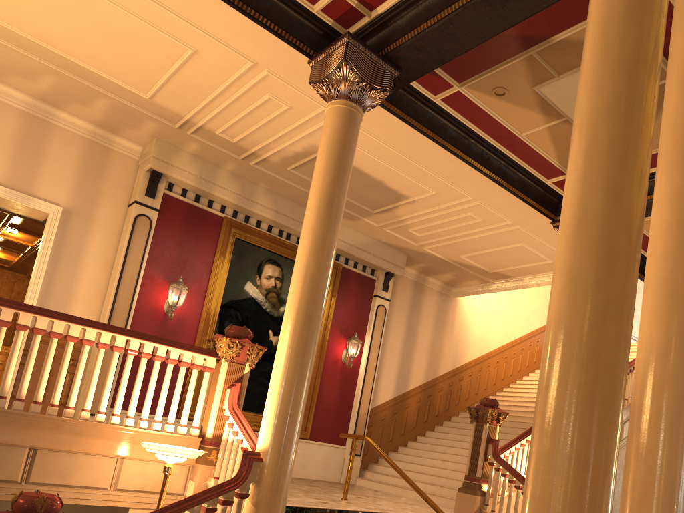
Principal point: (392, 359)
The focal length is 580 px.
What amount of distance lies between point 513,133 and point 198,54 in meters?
3.77

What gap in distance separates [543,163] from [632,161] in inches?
214

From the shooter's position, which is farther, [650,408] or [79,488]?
[79,488]

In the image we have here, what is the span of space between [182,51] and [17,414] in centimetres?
440

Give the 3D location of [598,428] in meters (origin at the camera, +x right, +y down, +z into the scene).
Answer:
(0.82, 0.27, 2.26)

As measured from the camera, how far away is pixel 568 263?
8.00 feet

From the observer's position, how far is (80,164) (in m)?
8.64

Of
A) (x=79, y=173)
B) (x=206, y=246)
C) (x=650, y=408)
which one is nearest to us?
(x=650, y=408)

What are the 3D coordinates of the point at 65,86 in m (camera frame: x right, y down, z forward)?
(-4.34, -3.64, 7.74)

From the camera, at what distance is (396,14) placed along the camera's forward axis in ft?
17.4

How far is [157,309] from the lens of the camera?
9.12 metres

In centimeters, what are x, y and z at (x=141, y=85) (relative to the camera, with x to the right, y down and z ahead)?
(-320, -351, 743)

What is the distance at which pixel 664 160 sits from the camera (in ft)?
10.3

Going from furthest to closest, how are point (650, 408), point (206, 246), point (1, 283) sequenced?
point (1, 283) > point (206, 246) > point (650, 408)

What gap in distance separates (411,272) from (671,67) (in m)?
9.78

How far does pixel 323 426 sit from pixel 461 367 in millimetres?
4320

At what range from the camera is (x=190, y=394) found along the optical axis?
5820mm

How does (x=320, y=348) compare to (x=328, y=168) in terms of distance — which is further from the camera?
(x=320, y=348)

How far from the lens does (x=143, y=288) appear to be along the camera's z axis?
898 centimetres

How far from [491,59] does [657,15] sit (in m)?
3.51

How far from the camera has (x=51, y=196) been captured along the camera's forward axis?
8.39 metres

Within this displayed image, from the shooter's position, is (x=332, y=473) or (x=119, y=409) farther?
(x=332, y=473)

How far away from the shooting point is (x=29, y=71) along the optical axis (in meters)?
7.53
